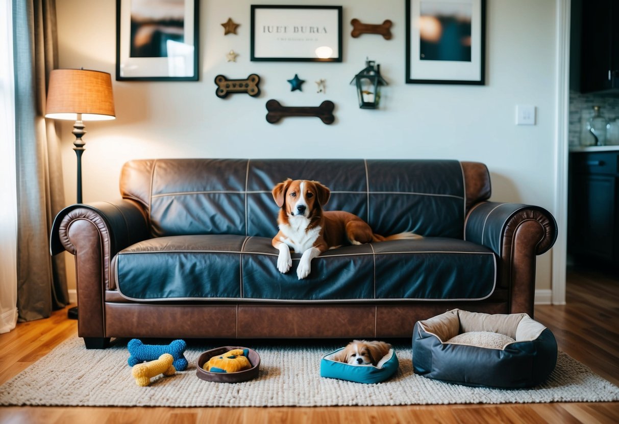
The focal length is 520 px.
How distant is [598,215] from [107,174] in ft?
12.8

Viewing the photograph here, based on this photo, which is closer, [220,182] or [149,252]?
[149,252]

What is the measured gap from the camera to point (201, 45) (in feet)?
11.2

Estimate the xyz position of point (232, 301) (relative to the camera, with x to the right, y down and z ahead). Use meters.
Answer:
(-0.36, 0.42, 2.44)

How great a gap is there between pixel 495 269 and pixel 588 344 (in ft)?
2.25

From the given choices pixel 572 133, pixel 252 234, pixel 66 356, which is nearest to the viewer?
pixel 66 356

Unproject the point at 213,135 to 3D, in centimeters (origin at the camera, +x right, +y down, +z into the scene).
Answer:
(-65, -51, 346)

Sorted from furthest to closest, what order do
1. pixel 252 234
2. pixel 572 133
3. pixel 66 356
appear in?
pixel 572 133, pixel 252 234, pixel 66 356

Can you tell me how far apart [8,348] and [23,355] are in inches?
6.7

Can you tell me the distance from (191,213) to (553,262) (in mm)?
2452

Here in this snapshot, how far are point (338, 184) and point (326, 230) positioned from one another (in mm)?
514

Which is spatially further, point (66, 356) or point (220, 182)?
point (220, 182)

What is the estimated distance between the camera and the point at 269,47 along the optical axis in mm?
3422

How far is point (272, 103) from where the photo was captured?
11.2 feet

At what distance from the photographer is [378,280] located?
7.88ft

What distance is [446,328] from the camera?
86.3 inches

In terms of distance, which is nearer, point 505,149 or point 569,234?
point 505,149

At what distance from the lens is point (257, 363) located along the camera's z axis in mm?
2139

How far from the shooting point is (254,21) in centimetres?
341

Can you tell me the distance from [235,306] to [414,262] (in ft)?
2.84

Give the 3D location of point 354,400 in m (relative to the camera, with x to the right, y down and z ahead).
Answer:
(0.17, 0.69, 1.89)

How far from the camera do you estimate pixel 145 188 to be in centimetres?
313

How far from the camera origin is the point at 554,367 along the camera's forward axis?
2.14m
